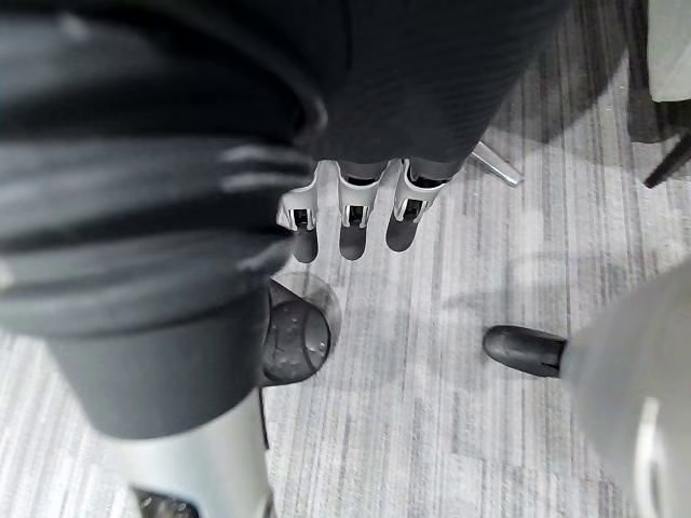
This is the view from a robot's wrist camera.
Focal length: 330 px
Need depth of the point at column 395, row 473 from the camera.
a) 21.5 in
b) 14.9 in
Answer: a
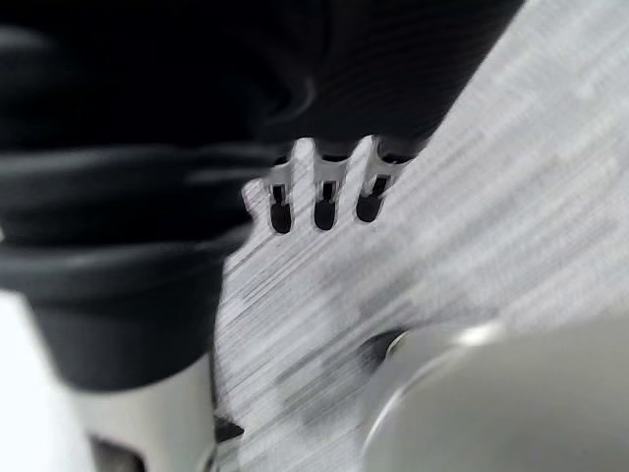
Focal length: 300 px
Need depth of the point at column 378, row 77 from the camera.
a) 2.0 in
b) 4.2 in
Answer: a
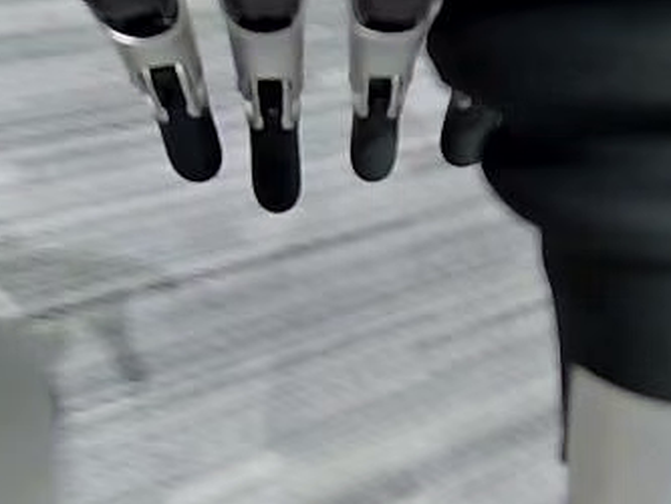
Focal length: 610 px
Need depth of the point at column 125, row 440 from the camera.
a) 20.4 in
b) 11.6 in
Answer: a
